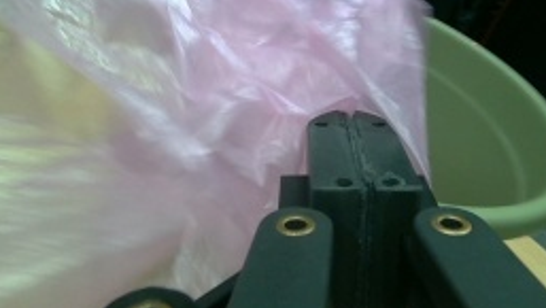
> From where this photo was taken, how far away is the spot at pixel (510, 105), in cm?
Roughly 26.4 cm
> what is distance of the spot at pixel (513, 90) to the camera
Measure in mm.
Roughly 265 mm
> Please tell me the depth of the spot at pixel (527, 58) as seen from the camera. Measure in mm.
Roughly 1634 mm
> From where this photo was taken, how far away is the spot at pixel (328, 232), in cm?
Roughly 7.1 cm
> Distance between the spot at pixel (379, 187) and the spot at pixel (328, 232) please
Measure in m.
Roughly 0.016 m
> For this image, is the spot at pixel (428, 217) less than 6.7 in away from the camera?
Yep
